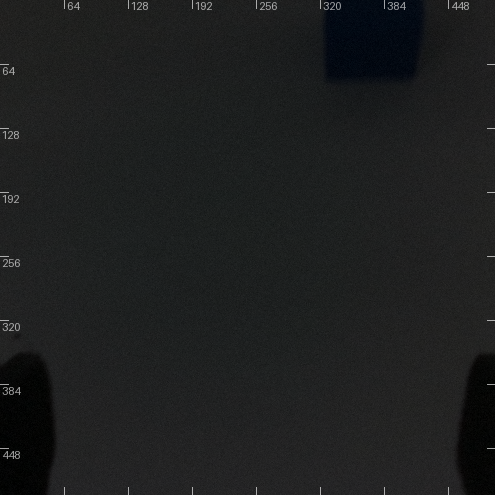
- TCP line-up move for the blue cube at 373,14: right by 0.071m; up by 0.052m
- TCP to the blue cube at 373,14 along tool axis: 0.260m
